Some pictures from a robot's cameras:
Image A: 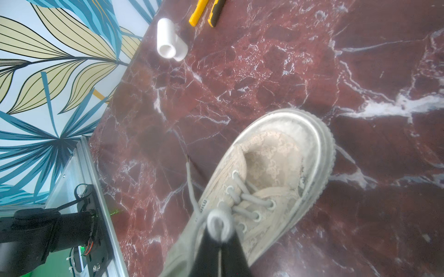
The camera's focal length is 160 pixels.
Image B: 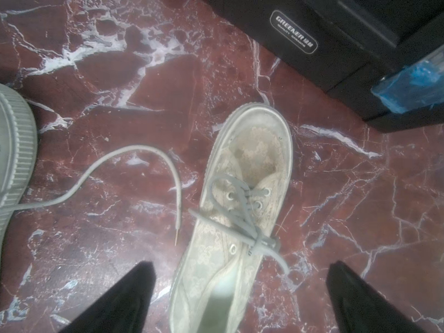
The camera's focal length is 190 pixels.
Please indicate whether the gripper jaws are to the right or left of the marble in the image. right
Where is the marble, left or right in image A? right
